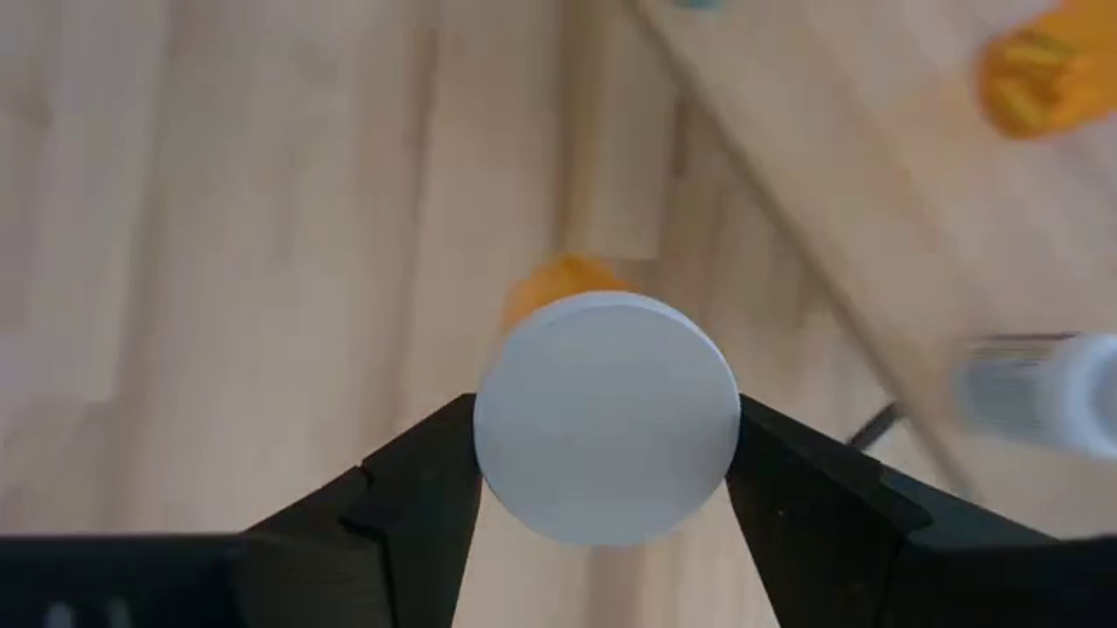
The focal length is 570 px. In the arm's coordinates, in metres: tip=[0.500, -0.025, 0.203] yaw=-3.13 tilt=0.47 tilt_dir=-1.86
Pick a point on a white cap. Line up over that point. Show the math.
White cap: at (606, 410)
Going straight down, the gripper lands at: (608, 410)
Gap right in the picture ≈ -0.005 m
Gap up in the picture ≈ 0.001 m
Picture right, in the arm's axes = (cos(yaw), sin(yaw)) = (cos(-3.13), sin(-3.13)) = (-1.000, -0.012)
Picture up, in the arm's axes = (-sin(yaw), cos(yaw)) = (0.012, -1.000)
Move = gap right · picture right + gap up · picture up = -0.005 · (-1.000, -0.012) + 0.001 · (0.012, -1.000) = (0.005, -0.001) m
New position = tip + move = (0.500, -0.025) + (0.005, -0.001) = (0.505, -0.026) m
Length of the move = √(0.005² + (-0.001)²) = 0.005 m
Lined up to begin with (within 0.02 m)? 0.005 < 0.02, so yes
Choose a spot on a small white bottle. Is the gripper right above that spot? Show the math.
Small white bottle: at (1037, 377)
Going straight down, the gripper lands at: (608, 410)
Gap right in the picture ≈ 0.134 m
Gap up in the picture ≈ 0.005 m
Picture right, in the arm's axes = (cos(yaw), sin(yaw)) = (cos(-3.13), sin(-3.13)) = (-1.000, -0.012)
Picture up, in the arm's axes = (-sin(yaw), cos(yaw)) = (0.012, -1.000)
Move = gap right · picture right + gap up · picture up = 0.134 · (-1.000, -0.012) + 0.005 · (0.012, -1.000) = (-0.134, -0.007) m
New position = tip + move = (0.500, -0.025) + (-0.134, -0.007) = (0.366, -0.032) m
Length of the move = √((-0.134)² + (-0.007)²) = 0.134 m
Lined up (within 0.02 m)? 0.134 ≥ 0.02, so no
